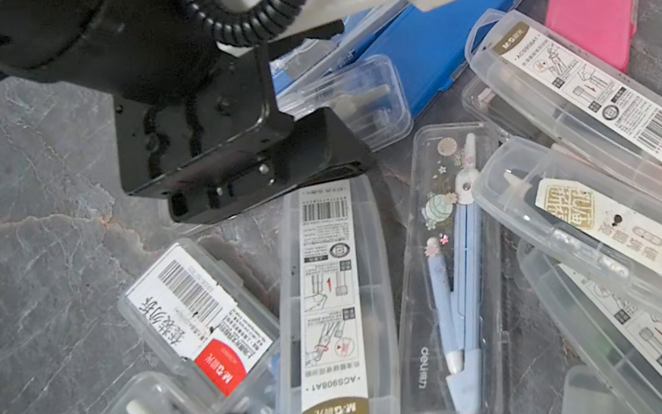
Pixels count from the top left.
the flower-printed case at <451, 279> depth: 236 mm
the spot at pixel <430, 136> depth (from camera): 271 mm
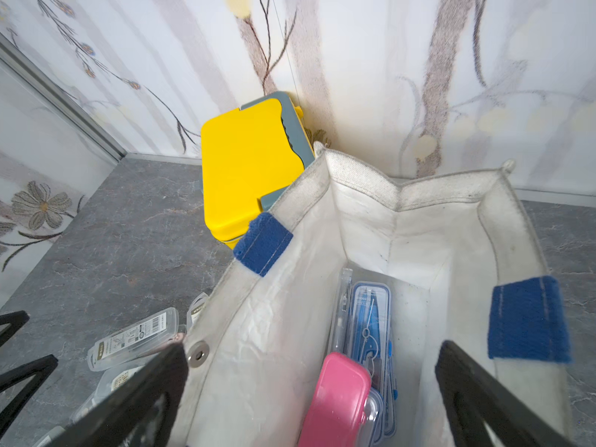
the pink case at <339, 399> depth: 252 mm
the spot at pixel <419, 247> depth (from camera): 231 mm
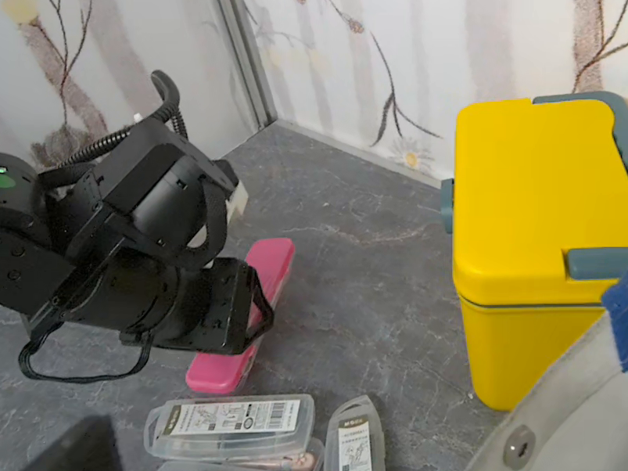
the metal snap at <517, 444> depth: 197 mm
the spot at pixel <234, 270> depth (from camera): 419 mm
